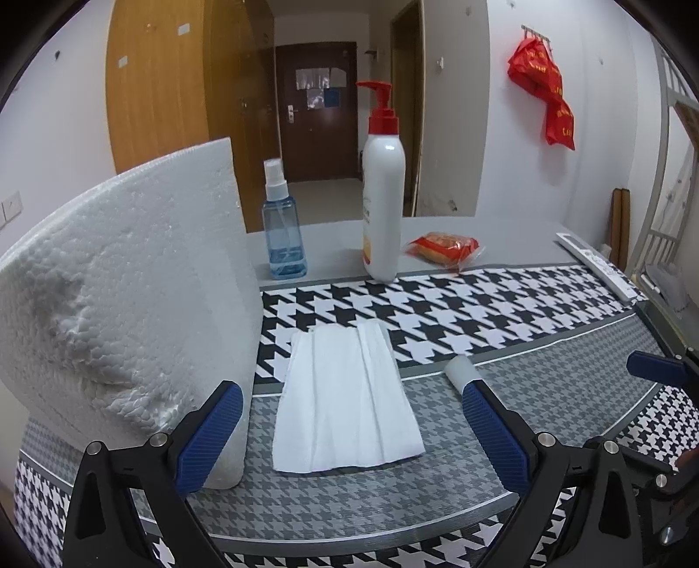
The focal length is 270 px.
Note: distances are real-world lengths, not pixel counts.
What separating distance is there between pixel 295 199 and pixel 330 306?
286.6cm

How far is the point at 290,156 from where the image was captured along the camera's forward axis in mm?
3159

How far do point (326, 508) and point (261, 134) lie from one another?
2.598m

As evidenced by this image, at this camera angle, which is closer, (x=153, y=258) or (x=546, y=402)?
(x=153, y=258)

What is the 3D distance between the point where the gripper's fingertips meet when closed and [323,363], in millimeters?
64

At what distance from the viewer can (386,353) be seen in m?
0.200

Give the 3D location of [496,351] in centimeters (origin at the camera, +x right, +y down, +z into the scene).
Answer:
(12.4, 4.1, 20.4)

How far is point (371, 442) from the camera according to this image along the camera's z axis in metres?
0.142

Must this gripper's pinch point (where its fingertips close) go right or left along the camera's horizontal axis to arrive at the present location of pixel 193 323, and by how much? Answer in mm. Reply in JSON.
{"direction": "left", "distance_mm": 67}

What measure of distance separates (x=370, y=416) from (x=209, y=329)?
107 millimetres

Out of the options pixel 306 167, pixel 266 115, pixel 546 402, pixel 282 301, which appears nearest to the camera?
pixel 546 402

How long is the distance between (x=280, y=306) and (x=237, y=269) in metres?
0.085

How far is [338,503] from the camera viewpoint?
0.121m

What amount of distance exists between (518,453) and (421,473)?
91 millimetres

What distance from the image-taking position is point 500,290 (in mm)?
267

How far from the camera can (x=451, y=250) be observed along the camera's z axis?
0.292 meters

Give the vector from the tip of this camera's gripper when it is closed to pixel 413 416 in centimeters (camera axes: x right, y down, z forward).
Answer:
(4.0, 3.7, 2.8)

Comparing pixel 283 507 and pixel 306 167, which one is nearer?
pixel 283 507

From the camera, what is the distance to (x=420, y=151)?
1723 millimetres

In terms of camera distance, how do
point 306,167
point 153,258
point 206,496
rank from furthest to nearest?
point 306,167, point 206,496, point 153,258

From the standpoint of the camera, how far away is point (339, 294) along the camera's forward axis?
26.8 cm

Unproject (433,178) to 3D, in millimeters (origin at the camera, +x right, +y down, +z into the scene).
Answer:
(557, -858, 1636)

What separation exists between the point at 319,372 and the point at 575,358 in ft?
0.764

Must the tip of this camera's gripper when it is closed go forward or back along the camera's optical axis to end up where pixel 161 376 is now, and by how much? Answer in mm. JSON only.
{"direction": "back", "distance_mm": 59}

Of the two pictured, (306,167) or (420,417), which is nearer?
(420,417)

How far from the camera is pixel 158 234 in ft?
0.247

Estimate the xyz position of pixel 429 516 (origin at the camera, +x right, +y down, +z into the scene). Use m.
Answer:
(0.044, 0.119, 0.112)
